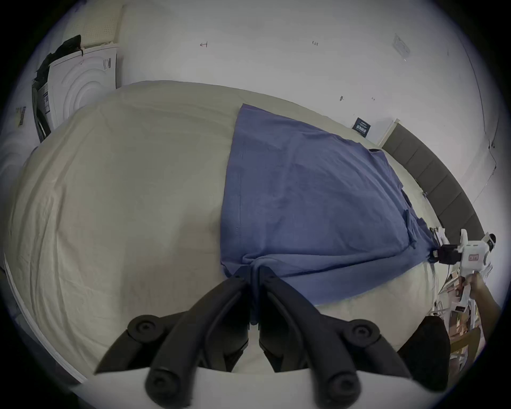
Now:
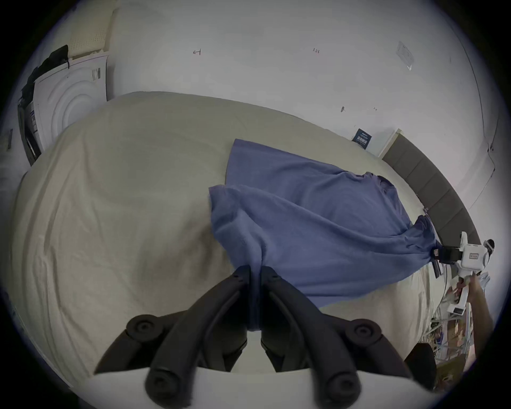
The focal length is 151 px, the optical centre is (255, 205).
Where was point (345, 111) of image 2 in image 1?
[344, 100]
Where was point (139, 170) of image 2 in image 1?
[157, 125]
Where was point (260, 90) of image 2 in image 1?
[262, 79]
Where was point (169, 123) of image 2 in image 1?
[181, 99]
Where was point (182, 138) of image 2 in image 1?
[194, 108]
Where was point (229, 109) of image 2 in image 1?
[233, 93]
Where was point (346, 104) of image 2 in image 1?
[344, 93]
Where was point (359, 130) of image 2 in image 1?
[358, 119]
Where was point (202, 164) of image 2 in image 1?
[213, 122]
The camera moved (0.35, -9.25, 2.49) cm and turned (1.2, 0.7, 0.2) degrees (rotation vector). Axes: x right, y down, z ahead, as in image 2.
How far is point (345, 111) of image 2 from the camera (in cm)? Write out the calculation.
Match in image 1: (344, 100)
Lens distortion: too large to triangulate
Depth: about 79.4 cm
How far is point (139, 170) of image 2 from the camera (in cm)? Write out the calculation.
Match in image 1: (157, 125)
Lens distortion: too large to triangulate
Depth: about 20.6 cm
